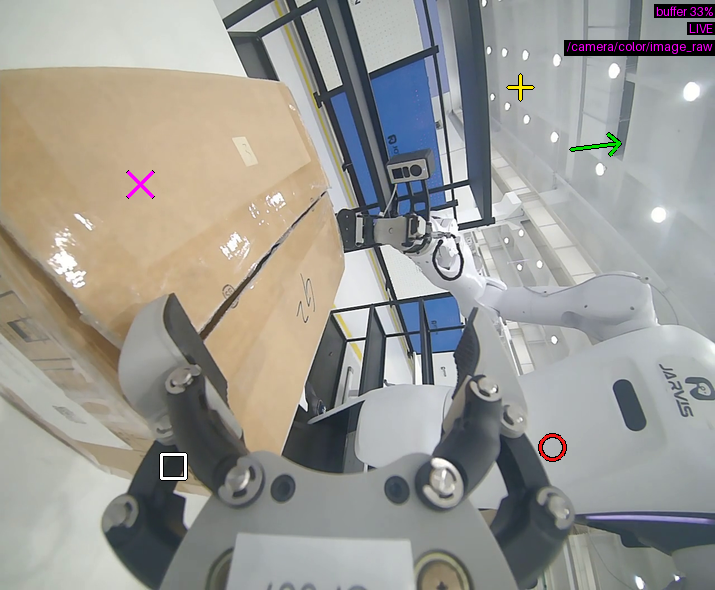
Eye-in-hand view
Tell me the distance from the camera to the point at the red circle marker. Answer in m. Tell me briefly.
I'd say 0.36 metres.
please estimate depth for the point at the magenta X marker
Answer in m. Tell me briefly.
0.11 metres from the camera.
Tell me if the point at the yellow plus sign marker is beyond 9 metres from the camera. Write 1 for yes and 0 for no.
0
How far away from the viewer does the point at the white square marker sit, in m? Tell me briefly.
Maybe 0.08 metres.
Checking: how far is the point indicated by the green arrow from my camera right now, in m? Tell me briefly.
About 3.32 metres.
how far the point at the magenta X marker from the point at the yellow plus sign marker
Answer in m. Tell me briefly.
~6.77 metres
